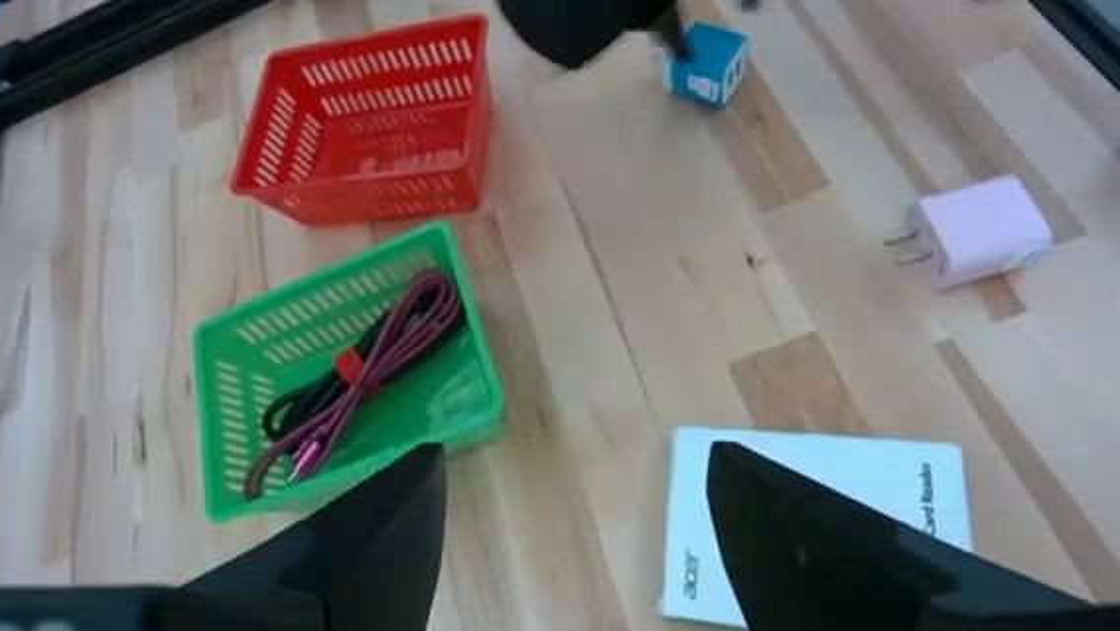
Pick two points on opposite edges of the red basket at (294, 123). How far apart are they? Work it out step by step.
Real size ~ 12.2 cm
Opposite edges: (355, 36), (369, 221)
Apparent size = sqrt((369 - 355)**2 + (221 - 36)**2) = 186 px
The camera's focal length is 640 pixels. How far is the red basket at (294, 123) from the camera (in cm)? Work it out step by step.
Depth = focal length * real size / apparent size = 640 * 12.2 / 186 = 42.0 cm
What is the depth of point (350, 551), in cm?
6.8
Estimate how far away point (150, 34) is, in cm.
54.4
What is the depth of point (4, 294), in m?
0.485
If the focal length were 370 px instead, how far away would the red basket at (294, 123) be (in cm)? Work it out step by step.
Depth = focal length * real size / apparent size = 370 * 12.2 / 186 = 24.3 cm
